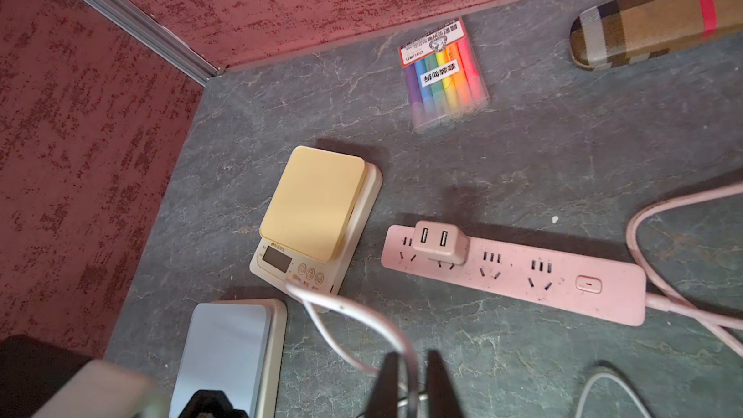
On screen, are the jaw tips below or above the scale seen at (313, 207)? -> below
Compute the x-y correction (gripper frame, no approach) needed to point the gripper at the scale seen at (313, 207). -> 0.119 m left, then 0.092 m down
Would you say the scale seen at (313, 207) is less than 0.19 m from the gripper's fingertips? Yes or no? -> no
